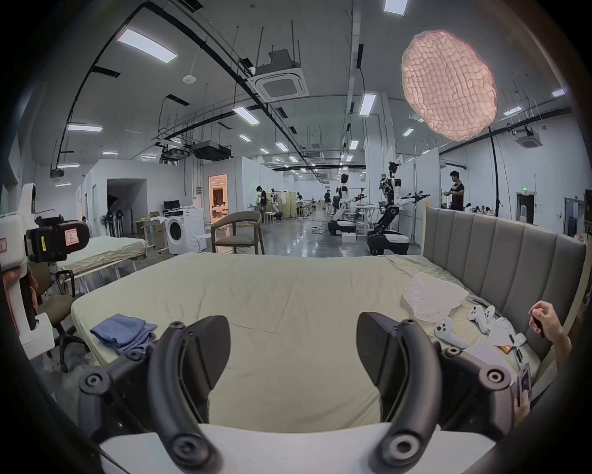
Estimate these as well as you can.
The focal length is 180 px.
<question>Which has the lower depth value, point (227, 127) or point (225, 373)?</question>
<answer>Point (225, 373)</answer>
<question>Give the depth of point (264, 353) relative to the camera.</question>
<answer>Approx. 1.3 feet</answer>
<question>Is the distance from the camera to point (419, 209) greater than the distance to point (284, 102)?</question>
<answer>No</answer>
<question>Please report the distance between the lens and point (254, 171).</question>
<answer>Approx. 25.8 feet</answer>
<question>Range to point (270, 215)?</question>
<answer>Approx. 24.1 feet</answer>
